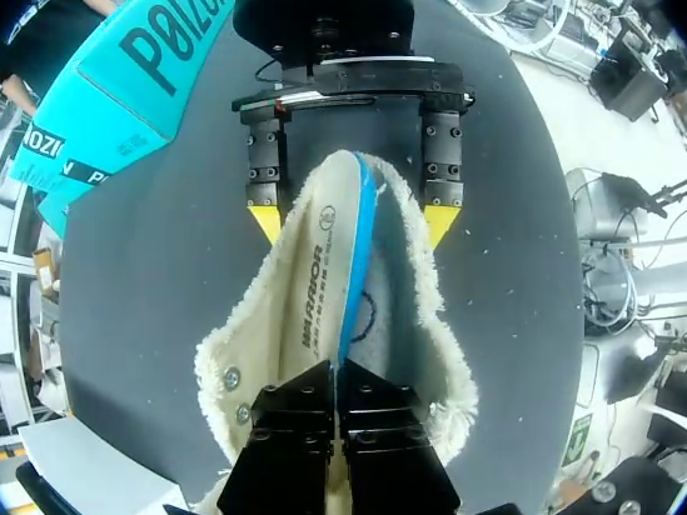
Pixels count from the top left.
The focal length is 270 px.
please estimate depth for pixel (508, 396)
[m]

0.146 metres.

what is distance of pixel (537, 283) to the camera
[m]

0.164 metres.

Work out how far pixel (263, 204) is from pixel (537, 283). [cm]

20.9 centimetres.

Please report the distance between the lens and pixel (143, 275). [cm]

24.5 centimetres.

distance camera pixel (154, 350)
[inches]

8.5 inches.

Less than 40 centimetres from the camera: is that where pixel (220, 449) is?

Yes.

